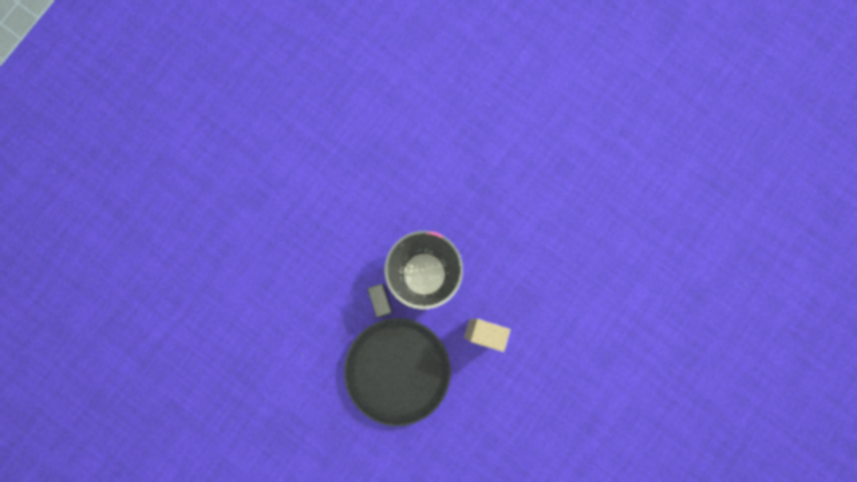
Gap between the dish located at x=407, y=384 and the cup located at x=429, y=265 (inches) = 0.7
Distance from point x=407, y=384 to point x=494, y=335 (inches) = 4.6
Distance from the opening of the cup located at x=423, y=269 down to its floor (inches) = 2.4
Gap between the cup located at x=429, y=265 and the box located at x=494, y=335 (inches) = 0.9
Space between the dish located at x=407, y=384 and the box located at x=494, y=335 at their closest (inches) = 0.7
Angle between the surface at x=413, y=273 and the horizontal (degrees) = 1
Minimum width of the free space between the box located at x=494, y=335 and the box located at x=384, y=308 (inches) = 2.4
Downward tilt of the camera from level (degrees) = 84
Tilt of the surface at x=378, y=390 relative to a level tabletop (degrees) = 0
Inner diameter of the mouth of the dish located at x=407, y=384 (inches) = 3.3
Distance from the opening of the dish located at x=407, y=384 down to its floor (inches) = 0.5
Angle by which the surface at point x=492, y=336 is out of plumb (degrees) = 90
